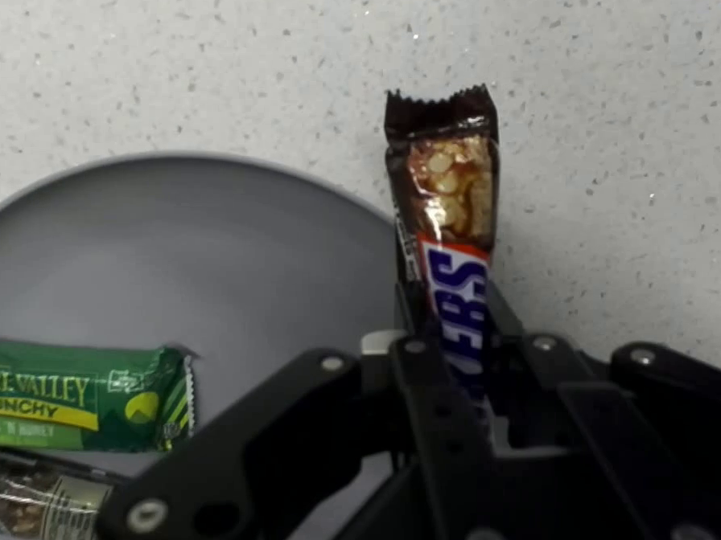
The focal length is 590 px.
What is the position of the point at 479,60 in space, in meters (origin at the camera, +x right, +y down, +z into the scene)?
(0.044, -0.077, 0.217)

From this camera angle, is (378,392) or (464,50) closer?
(378,392)

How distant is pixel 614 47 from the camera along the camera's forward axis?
215 mm

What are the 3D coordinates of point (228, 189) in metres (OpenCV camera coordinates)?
(-0.051, -0.031, 0.223)

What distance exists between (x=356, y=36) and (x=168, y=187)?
90 millimetres

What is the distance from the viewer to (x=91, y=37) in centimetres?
21.4

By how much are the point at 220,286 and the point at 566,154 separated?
14.6 centimetres

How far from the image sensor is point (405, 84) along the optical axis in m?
0.219

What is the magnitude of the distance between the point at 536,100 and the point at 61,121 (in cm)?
18.2

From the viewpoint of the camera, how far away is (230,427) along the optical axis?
0.329 ft

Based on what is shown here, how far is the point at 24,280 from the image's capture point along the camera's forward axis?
0.238 meters

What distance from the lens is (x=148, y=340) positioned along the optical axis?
0.249 meters

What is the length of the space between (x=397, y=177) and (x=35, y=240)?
6.18 inches

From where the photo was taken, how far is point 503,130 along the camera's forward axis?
0.736 ft

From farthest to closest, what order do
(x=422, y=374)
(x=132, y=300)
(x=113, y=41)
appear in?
1. (x=132, y=300)
2. (x=113, y=41)
3. (x=422, y=374)

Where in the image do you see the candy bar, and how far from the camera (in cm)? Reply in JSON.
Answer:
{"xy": [453, 193], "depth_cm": 15.4}

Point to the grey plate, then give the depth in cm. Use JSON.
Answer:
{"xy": [158, 241], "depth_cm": 23.5}

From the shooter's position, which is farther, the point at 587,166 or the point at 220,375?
the point at 220,375

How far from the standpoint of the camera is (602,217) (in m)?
0.235
